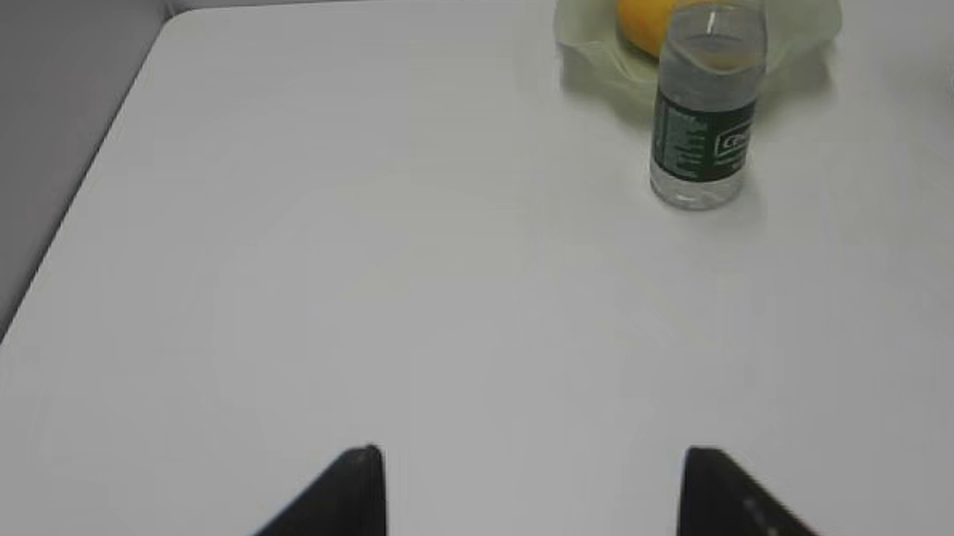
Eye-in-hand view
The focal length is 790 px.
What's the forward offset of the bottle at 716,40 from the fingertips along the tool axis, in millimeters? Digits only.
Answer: 343
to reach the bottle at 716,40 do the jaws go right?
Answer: Yes.
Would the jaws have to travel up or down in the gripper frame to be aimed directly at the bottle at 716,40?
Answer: up
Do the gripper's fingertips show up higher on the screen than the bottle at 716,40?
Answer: No.
